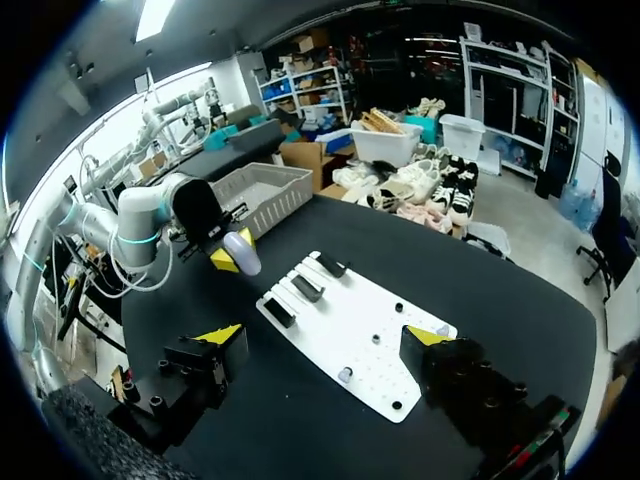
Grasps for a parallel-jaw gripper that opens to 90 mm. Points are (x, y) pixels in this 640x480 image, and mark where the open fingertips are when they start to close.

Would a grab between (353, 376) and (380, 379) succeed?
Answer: No

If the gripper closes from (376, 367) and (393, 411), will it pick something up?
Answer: No

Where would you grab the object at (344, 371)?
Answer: [[334, 372], [359, 379]]

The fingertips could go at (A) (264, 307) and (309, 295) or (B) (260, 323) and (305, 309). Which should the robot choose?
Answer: B

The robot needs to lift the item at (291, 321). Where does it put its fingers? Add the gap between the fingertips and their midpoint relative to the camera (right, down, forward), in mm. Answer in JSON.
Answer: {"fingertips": [[273, 326], [292, 308]], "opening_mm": 42, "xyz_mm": [-65, 106, 319]}

